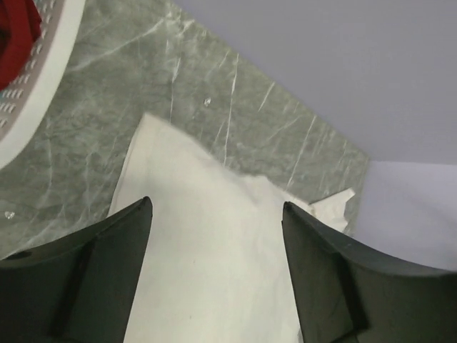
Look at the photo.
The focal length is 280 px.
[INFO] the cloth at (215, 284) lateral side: left
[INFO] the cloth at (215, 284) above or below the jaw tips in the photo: below
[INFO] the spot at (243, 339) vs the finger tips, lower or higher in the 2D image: lower
